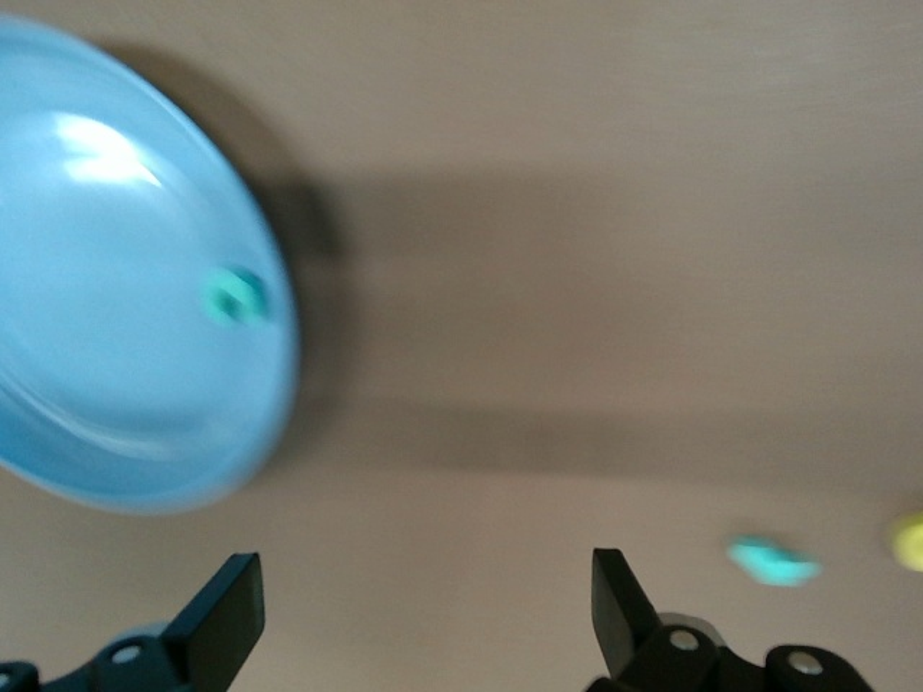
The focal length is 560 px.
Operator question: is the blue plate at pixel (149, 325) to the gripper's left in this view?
yes
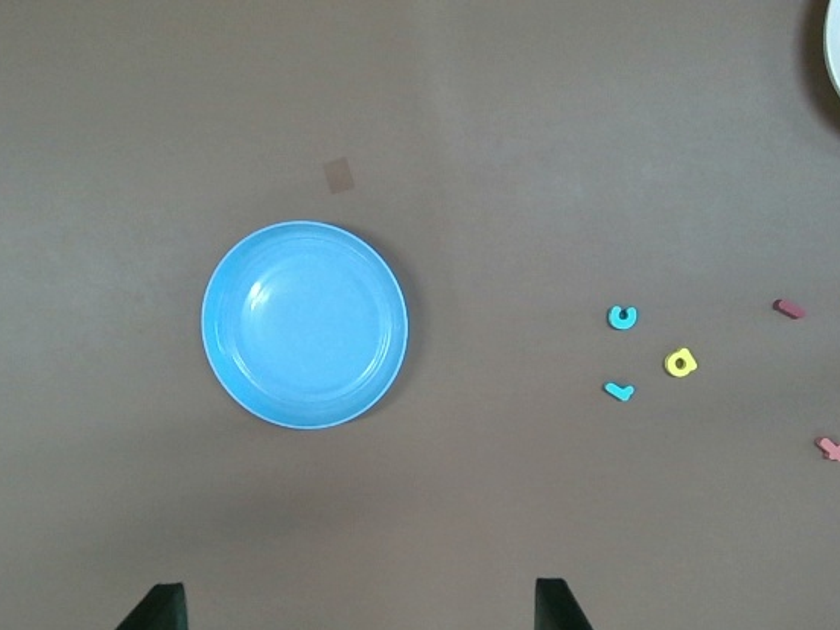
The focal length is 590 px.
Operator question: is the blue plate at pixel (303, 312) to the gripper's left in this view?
yes
